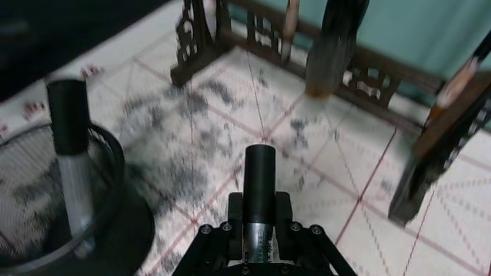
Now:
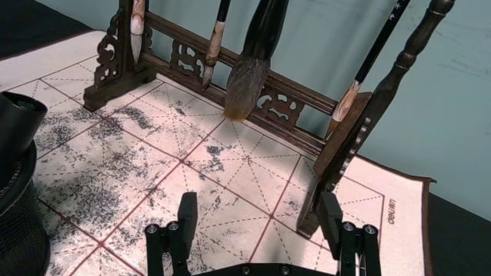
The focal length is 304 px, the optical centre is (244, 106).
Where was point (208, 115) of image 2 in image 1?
[290, 85]
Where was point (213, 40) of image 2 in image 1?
[288, 16]
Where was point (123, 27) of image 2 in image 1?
[197, 4]
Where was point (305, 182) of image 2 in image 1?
[402, 160]
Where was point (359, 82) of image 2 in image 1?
[479, 59]
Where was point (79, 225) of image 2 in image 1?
[175, 202]
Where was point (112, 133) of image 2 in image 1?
[198, 110]
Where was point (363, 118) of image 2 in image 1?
[482, 102]
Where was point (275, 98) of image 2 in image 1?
[365, 73]
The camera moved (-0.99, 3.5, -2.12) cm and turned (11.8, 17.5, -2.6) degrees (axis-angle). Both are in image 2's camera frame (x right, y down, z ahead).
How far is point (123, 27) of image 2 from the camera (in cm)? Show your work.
In image 1: (197, 4)
Lens distortion: small
Corrected for the turn = (197, 4) rotated by (-11.8, -17.5, 2.6) degrees = (102, 60)
Disparity in y = 60 - 27 = 33 px
Pixels from centre = 60 - 106 = -46 px
Depth = (focal length · move down - pixels from centre · move ahead) / disparity = (304 · 3.5 - (-46) · (-2.12)) / 33 = (1064 - 97.52) / 33 = 966.48 / 33 = 29.3 cm
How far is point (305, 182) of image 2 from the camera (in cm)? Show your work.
In image 1: (402, 160)
Lens distortion: small
Corrected for the turn = (402, 160) rotated by (-11.8, -17.5, 2.6) degrees = (299, 224)
Disparity in y = 224 - 182 = 42 px
Pixels from centre = 224 - 106 = 118 px
Depth = (focal length · move down - pixels from centre · move ahead) / disparity = (304 · 3.5 - 118 · (-2.12)) / 42 = (1064 - (-250.16)) / 42 = 1314.16 / 42 = 31.3 cm
